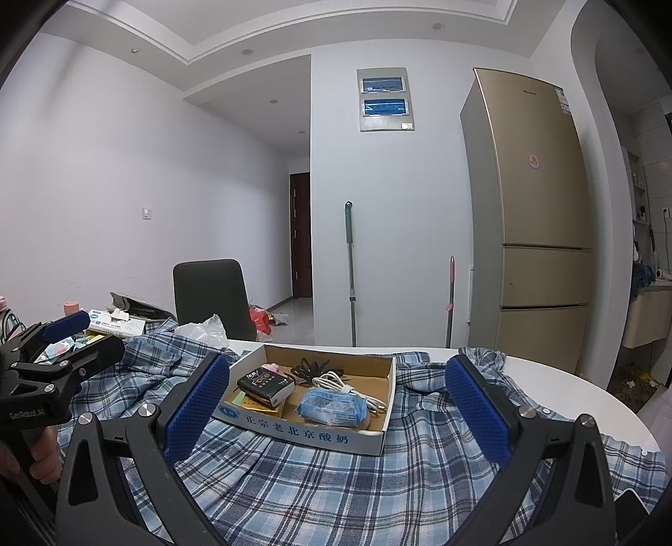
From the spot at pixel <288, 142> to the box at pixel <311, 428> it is 3.89 m.
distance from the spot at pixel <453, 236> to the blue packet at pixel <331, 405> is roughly 1.32 m
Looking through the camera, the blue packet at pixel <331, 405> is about 0.28 m away.
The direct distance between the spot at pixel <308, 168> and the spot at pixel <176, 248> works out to 2.89 m.
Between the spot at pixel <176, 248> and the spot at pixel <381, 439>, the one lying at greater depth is the spot at pixel <176, 248>.
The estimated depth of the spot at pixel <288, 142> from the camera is 3.39 m.
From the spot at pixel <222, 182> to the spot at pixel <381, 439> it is 2.88 m.
